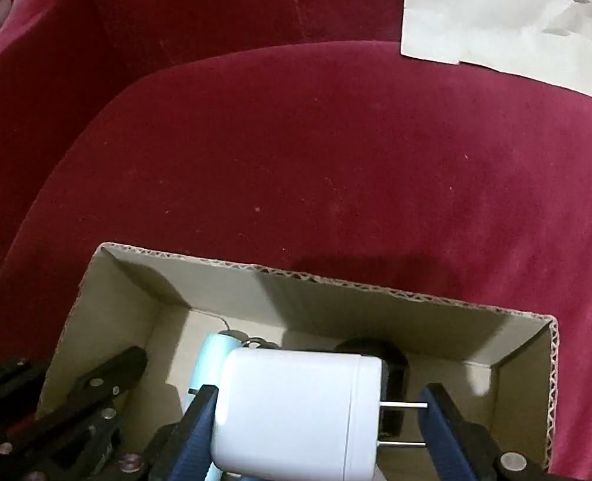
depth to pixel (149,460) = 0.07m
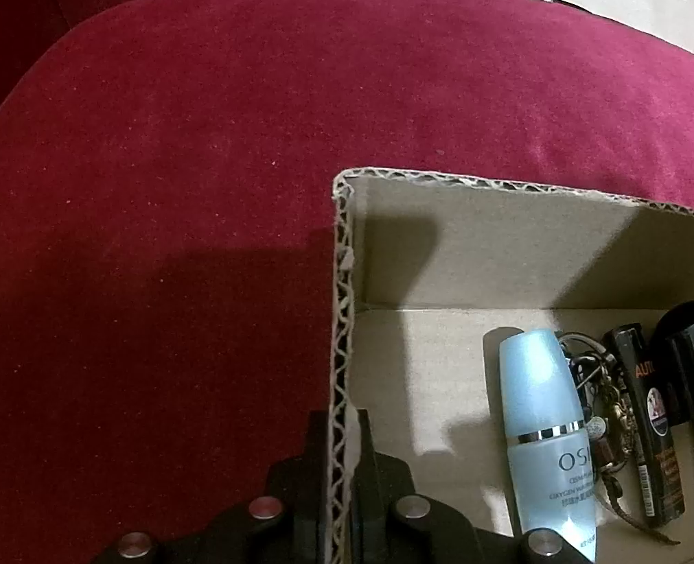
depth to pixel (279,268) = 0.15m
